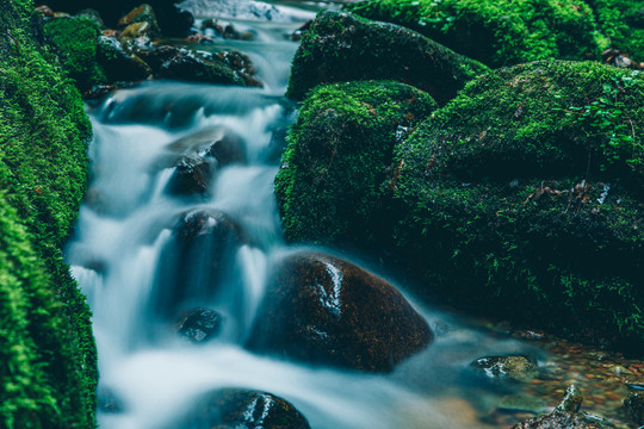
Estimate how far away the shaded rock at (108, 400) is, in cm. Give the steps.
Opposite edges: (97, 403), (122, 403)
Real size ~ 18.5 cm
Apparent size = 122 - 97 = 25 px
Focal length ~ 410 px
Depth = focal length * real size / apparent size = 410 * 18.5 / 25 = 303.4 cm
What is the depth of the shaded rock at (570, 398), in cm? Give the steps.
Opposite edges: (575, 384), (559, 412)
Real size ~ 22.2 cm
Apparent size = sqrt((575 - 559)**2 + (412 - 384)**2) = 32 px
Depth = focal length * real size / apparent size = 410 * 22.2 / 32 = 284.4 cm
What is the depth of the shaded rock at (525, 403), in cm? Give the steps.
Opposite edges: (498, 402), (546, 406)
Real size ~ 37.6 cm
Apparent size = sqrt((546 - 498)**2 + (406 - 402)**2) = 48 px
Depth = focal length * real size / apparent size = 410 * 37.6 / 48 = 321.2 cm
